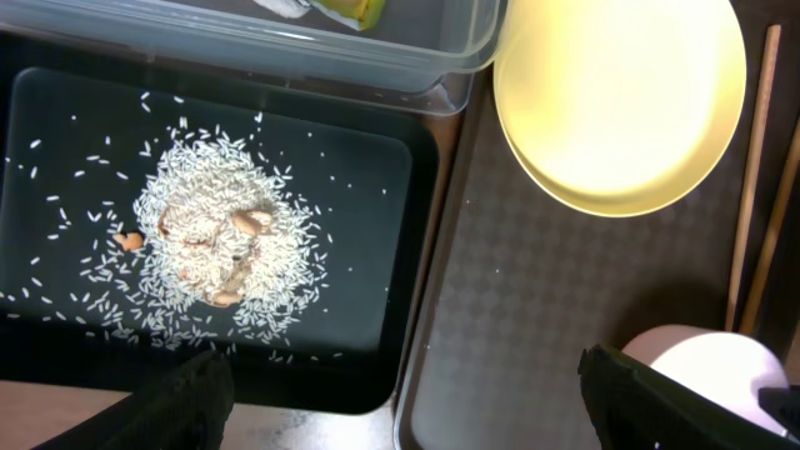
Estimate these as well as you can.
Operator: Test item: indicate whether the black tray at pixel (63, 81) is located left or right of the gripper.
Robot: left
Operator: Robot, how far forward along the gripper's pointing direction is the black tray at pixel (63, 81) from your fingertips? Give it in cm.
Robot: 18.7
